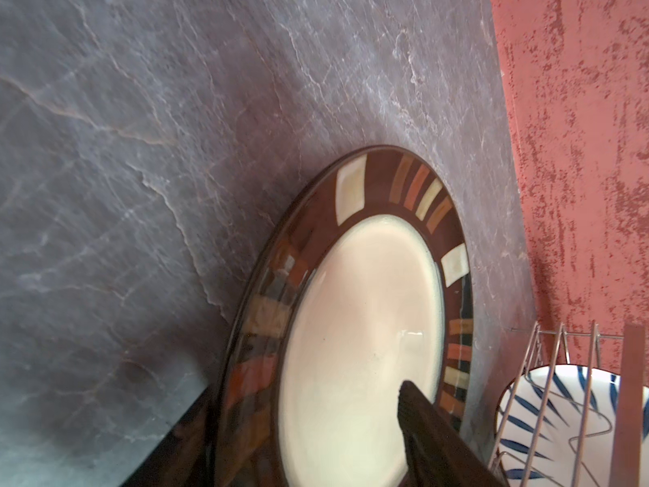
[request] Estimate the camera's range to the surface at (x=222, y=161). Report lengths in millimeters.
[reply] 116 mm
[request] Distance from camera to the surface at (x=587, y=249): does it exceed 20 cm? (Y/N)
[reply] Y
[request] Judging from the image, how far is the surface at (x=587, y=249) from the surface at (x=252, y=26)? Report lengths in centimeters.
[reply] 50 cm
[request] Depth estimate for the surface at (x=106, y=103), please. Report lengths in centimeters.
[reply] 9 cm
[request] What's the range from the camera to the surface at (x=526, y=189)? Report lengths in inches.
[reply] 16 in
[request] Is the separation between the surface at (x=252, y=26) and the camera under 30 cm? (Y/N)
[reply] Y
